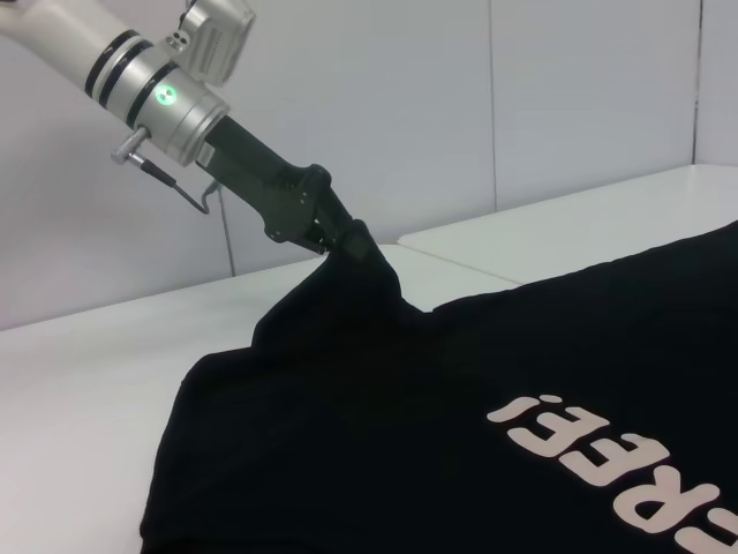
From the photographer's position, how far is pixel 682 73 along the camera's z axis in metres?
1.095

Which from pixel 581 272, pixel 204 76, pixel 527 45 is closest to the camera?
pixel 204 76

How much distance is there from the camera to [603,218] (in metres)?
0.891

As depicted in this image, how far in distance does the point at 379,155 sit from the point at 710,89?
0.580m

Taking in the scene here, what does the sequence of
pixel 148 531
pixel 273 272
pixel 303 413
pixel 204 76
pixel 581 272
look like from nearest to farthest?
pixel 148 531
pixel 303 413
pixel 204 76
pixel 581 272
pixel 273 272

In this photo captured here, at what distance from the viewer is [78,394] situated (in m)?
0.541

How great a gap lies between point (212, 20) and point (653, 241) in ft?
1.698

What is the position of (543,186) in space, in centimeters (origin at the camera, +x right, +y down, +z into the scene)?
(24.5, -13.5, 102.5)

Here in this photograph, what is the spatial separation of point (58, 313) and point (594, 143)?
30.13 inches

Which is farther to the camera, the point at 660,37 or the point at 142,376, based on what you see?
the point at 660,37

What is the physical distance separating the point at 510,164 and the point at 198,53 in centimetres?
55.8

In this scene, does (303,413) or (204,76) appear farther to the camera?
(204,76)

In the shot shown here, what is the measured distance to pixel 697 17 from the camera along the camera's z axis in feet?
3.542

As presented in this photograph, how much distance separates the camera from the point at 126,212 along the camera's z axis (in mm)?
755

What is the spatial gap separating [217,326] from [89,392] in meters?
0.143

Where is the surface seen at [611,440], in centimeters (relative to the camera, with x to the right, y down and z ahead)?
(13.3, 9.2, 40.0)

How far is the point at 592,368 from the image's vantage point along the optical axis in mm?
487

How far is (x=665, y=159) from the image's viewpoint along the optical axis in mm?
1129

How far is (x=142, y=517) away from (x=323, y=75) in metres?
0.575

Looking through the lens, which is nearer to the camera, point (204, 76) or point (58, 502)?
point (58, 502)

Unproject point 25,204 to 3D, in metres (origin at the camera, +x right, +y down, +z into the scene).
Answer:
(-0.348, -0.073, 0.702)

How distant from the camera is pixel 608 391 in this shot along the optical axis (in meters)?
0.454

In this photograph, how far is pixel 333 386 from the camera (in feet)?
1.610
